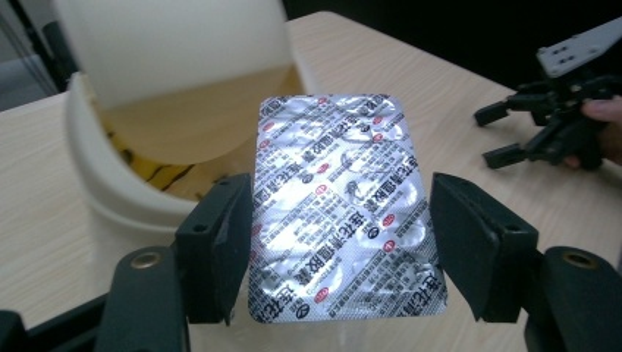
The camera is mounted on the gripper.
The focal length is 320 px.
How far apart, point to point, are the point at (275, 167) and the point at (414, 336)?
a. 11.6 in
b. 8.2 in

b.

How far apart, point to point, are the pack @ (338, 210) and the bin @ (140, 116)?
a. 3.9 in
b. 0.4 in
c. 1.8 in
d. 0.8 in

a.

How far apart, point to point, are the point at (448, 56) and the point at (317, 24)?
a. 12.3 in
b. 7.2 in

a.

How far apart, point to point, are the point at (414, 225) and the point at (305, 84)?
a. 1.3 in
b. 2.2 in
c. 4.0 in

c.

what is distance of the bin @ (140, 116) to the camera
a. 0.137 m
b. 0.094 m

a.

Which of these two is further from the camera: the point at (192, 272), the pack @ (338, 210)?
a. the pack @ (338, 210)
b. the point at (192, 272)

a.

